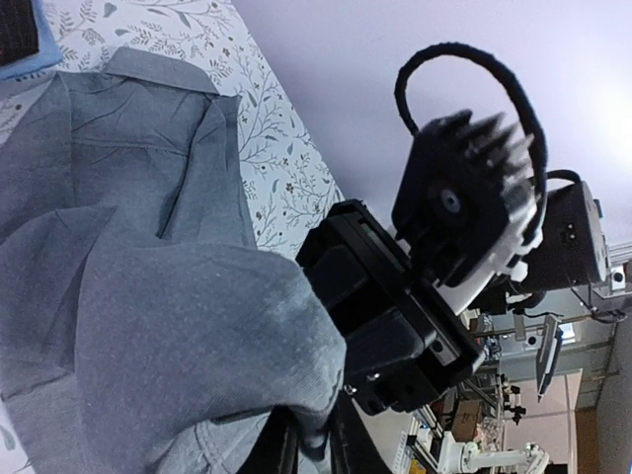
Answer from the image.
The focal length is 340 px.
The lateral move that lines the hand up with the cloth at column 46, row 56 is 24.7 cm left.
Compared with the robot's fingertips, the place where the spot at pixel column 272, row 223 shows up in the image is higher.
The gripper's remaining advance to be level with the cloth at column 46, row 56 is 20.0 cm.
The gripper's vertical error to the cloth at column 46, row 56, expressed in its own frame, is 14.2 cm up.
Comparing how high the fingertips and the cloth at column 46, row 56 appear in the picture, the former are lower.
